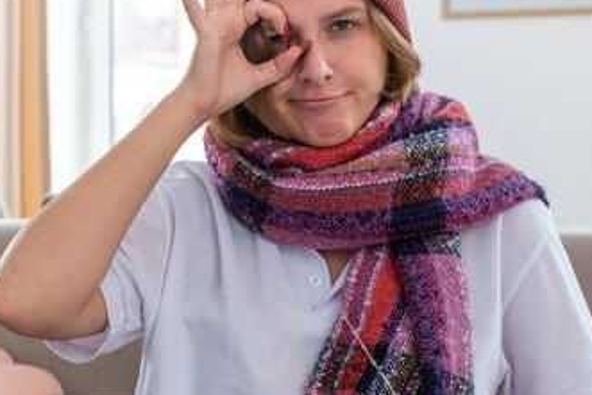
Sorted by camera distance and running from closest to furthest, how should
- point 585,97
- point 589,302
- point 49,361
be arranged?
point 589,302 → point 49,361 → point 585,97

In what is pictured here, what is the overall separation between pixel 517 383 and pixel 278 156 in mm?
340

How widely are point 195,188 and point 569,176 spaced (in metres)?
3.15

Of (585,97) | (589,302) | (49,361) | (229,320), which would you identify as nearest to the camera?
(229,320)

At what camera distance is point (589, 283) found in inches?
80.8

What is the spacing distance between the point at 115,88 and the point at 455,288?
366cm

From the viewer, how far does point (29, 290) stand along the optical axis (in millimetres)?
1459

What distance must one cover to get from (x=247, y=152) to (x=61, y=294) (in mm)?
280

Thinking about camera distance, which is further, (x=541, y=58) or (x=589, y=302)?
(x=541, y=58)

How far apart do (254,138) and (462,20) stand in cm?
324

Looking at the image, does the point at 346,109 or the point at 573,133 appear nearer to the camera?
the point at 346,109

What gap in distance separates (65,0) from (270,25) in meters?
3.53

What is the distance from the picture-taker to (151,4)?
16.9 ft

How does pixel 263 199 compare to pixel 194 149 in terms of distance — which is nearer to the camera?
pixel 263 199

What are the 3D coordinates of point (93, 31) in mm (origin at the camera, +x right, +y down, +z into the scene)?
(-648, -534, 5026)

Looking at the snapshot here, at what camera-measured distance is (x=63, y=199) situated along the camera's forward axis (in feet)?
4.81

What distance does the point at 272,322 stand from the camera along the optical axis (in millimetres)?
1530

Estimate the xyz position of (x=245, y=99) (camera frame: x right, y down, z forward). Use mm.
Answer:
(-50, -99, 1566)

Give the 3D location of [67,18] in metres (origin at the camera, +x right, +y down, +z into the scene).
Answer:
(-0.73, -0.57, 4.98)

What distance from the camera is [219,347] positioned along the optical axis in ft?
5.03

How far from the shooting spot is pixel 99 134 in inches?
199

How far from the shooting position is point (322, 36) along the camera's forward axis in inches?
61.8

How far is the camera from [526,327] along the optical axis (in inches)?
59.7
